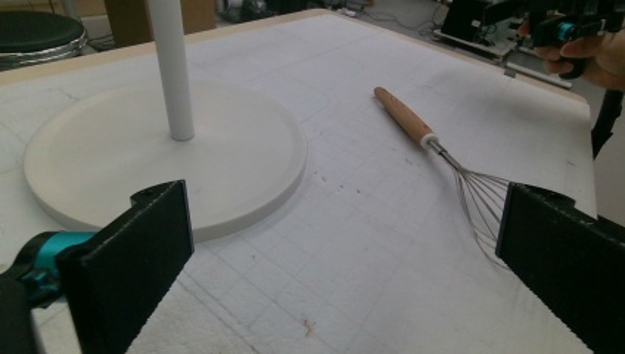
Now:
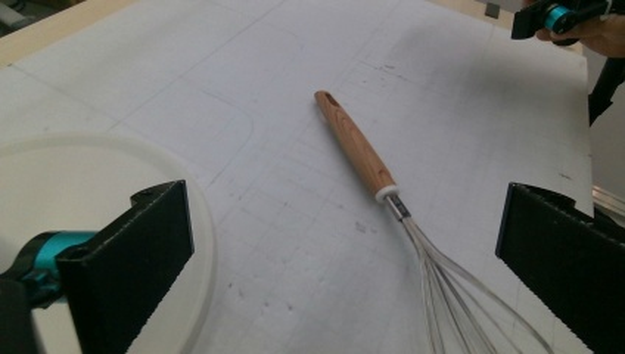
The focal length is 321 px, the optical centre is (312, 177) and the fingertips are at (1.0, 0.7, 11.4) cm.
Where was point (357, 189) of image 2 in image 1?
[405, 142]
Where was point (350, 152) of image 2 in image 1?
[401, 119]
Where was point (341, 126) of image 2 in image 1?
[395, 103]
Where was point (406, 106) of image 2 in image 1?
[442, 108]
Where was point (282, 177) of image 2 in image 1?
[351, 128]
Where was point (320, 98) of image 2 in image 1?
[378, 91]
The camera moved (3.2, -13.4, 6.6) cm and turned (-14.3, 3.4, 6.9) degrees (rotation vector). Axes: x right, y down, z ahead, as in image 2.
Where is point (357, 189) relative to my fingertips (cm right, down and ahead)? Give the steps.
In image 1: (405, 142)
Lens distortion: small
Without the rotation = (405, 142) rotated by (14.3, -3.4, -6.9) degrees = (380, 48)
Parallax in y = 48 - 189 = -141 px
Pixels from centre = 48 - 177 = -129 px
Depth = (focal length * move down - pixels from centre * move ahead) / parallax = (321 * (-13.4) - (-129) * 6.6) / (-141) = (-4301.4 - (-851.4)) / (-141) = -3450 / (-141) = 24.5 cm
Right of the camera = (x - centre x) * depth / focal length = (357 - 312) * 24.5 / 321 = 3.4 cm
Down from the camera = (y - centre y) * depth / focal length = (189 - 177) * 24.5 / 321 = 0.9 cm
Offset = (right, down, depth) - fingertips = (3.4, 0.9, 24.5) - (1.0, 0.7, 11.4) = (2.4, 0.2, 13.1) cm
Would the fingertips close on that exact spot? no
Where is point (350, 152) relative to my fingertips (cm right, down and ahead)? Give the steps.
In image 1: (401, 119)
Lens distortion: small
Without the rotation = (401, 119) rotated by (14.3, -3.4, -6.9) degrees = (374, 22)
Parallax in y = 22 - 152 = -130 px
Pixels from centre = 22 - 177 = -155 px
Depth = (focal length * move down - pixels from centre * move ahead) / parallax = (321 * (-13.4) - (-155) * 6.6) / (-130) = (-4301.4 - (-1023)) / (-130) = -3278.4 / (-130) = 25.2 cm
Right of the camera = (x - centre x) * depth / focal length = (350 - 312) * 25.2 / 321 = 3.0 cm
Down from the camera = (y - centre y) * depth / focal length = (152 - 177) * 25.2 / 321 = -2.0 cm
Offset = (right, down, depth) - fingertips = (3.0, -2.0, 25.2) - (1.0, 0.7, 11.4) = (2.0, -2.7, 13.8) cm
Would the fingertips close on that exact spot? no
